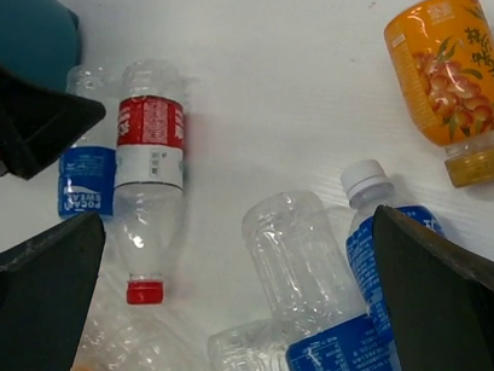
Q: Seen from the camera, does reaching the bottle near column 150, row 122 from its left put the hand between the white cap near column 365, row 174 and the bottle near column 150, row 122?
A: No
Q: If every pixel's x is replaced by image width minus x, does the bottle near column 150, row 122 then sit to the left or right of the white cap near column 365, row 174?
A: Right
